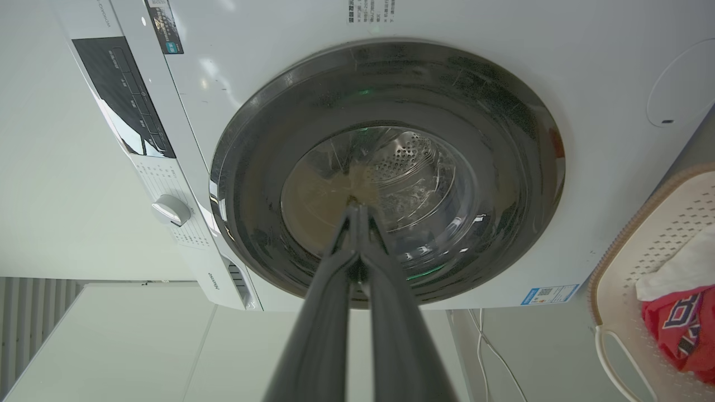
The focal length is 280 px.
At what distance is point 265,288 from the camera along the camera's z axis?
1.865 feet

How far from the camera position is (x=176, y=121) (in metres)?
0.360

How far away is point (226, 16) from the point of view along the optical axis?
0.919ft

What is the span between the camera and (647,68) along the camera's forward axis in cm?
31.6

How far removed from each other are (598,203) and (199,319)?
4.834ft

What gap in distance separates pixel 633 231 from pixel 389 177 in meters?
0.344

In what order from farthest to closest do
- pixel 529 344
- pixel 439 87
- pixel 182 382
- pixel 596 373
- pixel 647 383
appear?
1. pixel 182 382
2. pixel 529 344
3. pixel 596 373
4. pixel 647 383
5. pixel 439 87

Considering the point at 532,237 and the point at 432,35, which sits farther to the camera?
the point at 532,237

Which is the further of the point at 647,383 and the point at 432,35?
the point at 647,383

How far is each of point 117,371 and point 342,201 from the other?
52.51 inches

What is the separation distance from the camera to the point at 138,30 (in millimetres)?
297

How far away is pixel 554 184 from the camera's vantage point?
36.6 cm

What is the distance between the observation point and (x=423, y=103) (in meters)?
0.303

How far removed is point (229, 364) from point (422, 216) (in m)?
1.086

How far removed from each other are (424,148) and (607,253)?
0.312 meters

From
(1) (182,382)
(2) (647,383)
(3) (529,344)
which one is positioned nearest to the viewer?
(2) (647,383)

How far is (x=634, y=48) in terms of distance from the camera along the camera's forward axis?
302 mm

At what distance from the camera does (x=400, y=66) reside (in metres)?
0.265

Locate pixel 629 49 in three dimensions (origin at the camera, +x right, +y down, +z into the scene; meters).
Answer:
(0.319, -0.171, 0.303)

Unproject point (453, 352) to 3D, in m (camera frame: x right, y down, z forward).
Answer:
(0.440, 0.691, 1.208)

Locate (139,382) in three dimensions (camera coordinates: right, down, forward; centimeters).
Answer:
(-85.4, 74.0, 105.4)

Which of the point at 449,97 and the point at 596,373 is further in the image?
the point at 596,373

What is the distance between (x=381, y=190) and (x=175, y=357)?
4.038 ft
